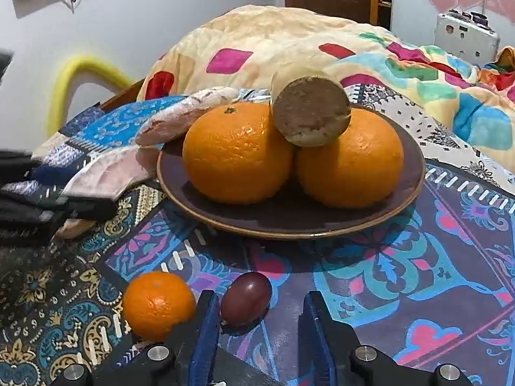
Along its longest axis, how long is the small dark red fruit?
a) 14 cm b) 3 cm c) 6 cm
b
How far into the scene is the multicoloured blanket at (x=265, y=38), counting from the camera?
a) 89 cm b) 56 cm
b
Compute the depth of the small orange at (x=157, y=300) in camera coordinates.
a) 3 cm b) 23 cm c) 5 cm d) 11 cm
d
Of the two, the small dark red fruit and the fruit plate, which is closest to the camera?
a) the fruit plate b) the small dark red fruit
b
